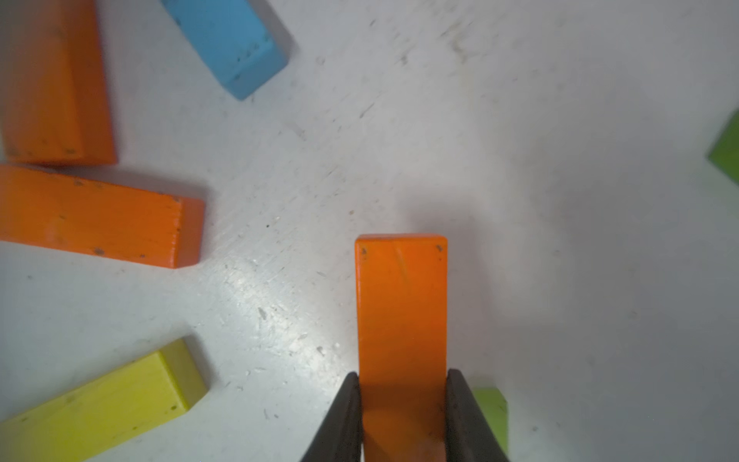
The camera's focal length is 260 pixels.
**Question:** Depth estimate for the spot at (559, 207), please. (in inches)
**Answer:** 5.2in

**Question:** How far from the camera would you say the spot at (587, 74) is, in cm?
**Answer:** 13.2cm

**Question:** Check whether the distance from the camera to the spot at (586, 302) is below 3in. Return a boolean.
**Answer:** false

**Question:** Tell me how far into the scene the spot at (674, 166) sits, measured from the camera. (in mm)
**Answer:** 137mm

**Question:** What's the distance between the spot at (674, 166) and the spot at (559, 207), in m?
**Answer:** 0.068m

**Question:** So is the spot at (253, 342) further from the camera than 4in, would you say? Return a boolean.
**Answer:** true

